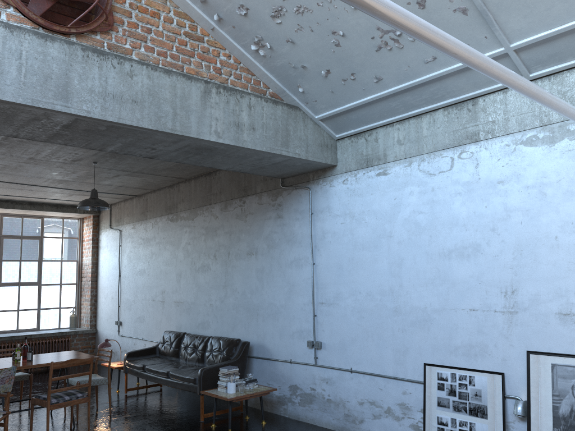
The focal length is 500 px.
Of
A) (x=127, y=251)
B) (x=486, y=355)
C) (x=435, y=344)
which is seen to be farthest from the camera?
(x=127, y=251)

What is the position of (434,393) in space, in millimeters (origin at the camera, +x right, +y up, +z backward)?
(1562, -1897, -5298)

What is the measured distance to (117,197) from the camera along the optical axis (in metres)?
11.4

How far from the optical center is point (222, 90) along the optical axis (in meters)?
5.51

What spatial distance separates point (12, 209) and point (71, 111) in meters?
8.39

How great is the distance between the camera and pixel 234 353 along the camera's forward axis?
7.51 m

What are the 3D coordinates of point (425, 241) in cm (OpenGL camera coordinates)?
(154, -28, -555)

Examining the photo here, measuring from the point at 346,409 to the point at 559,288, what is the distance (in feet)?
9.93

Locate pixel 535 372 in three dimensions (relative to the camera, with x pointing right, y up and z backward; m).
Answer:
(2.27, -1.44, -4.55)

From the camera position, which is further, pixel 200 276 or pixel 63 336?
pixel 63 336

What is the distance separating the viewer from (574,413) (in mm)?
4248

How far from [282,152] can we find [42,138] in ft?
8.56

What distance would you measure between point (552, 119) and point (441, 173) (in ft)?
4.00

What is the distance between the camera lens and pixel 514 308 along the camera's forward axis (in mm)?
4772

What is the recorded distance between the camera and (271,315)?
745 centimetres

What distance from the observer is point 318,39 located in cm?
520

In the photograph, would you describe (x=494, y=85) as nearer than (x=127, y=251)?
Yes

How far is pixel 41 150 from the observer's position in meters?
7.28

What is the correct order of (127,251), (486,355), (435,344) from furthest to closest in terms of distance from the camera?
(127,251) → (435,344) → (486,355)

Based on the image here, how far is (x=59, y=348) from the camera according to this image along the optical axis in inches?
460

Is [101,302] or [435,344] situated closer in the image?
[435,344]

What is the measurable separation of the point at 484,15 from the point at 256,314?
519 cm

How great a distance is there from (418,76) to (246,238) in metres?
3.94
